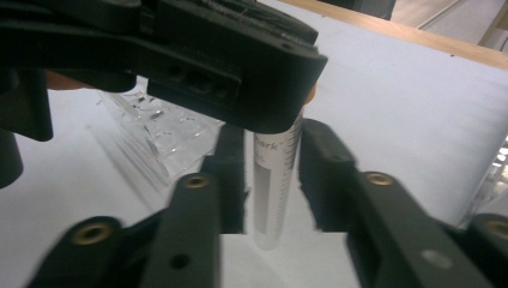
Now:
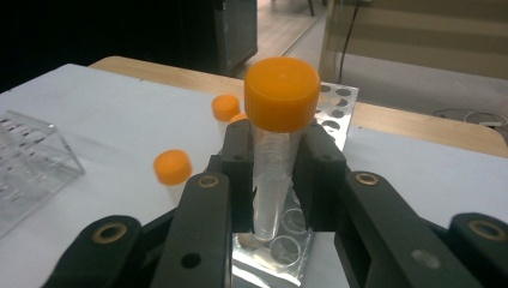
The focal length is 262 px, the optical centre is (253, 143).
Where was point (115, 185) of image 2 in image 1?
[323, 121]
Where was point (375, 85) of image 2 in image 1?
out of view
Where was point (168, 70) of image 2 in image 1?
[344, 11]
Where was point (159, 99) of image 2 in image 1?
[351, 38]
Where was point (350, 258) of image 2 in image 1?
on the gripper
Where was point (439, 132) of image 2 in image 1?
out of view
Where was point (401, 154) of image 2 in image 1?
out of view
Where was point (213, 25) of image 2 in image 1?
out of view
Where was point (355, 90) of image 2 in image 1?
out of view
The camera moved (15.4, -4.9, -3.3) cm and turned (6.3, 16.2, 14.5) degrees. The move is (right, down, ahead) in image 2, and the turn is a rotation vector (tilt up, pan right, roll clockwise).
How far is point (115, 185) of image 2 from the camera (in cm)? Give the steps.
Match in image 1: (323, 121)
Lens distortion: small
Without the rotation = (323, 121) rotated by (-6.3, -16.2, -14.5) degrees = (244, 143)
Parallax in x = 244 − 115 = 129 px
Pixels from centre = 244 − 253 = -9 px
Depth = (focal length × move right − pixels from centre × move ahead) / parallax = (262 × 15.4 − (-9) × (-3.3)) / 129 = (4034.8 − 29.7) / 129 = 4005.1 / 129 = 31.0 cm
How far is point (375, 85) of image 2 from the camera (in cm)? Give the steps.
Match in image 1: out of view, so can't triangulate
Depth ≈ 187.2 cm
